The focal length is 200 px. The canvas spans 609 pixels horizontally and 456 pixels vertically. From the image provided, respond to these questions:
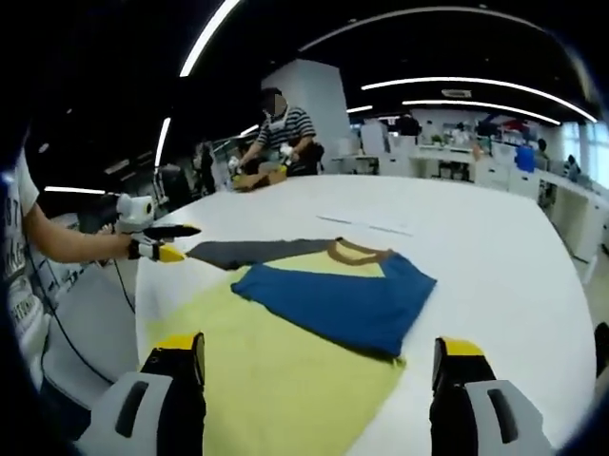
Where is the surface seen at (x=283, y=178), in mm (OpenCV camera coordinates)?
(-225, -469, 1378)

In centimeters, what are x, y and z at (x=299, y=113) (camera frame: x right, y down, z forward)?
(-12.2, -103.3, 135.8)

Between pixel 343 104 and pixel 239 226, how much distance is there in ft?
11.753

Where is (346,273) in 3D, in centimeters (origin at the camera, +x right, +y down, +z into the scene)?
(5.3, 4.8, 32.6)

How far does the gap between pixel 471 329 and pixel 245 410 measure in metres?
0.268

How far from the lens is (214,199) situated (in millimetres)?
1401

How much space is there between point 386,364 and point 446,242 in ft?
0.927

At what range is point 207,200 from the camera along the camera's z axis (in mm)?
1402

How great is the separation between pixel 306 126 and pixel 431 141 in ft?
14.074

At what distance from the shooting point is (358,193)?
753 mm

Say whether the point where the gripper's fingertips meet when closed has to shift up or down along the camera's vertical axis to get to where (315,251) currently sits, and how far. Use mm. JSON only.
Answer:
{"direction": "up", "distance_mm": 40}

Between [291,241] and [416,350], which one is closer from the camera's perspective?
[416,350]

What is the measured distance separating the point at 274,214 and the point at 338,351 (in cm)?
57.2

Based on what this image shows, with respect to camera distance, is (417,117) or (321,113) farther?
(417,117)

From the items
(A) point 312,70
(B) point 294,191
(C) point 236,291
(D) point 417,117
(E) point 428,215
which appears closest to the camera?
(C) point 236,291

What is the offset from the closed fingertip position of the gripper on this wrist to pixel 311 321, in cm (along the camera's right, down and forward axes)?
(-1.5, 4.6, 12.2)

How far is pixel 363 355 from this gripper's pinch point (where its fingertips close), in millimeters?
100

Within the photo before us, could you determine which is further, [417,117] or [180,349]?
[417,117]

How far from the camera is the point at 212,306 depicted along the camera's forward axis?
308mm

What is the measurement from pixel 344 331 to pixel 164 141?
5.142m

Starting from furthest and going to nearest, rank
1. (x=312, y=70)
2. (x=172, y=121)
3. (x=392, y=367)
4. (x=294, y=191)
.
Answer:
(x=172, y=121) > (x=312, y=70) > (x=294, y=191) > (x=392, y=367)

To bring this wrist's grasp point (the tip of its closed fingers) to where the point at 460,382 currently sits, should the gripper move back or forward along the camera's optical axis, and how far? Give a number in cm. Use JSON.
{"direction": "back", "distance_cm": 7.8}

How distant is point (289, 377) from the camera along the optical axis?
182 millimetres

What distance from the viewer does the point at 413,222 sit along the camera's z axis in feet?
1.465

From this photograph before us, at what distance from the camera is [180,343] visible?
7.8 cm

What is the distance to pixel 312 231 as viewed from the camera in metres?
0.502

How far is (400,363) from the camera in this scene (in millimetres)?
170
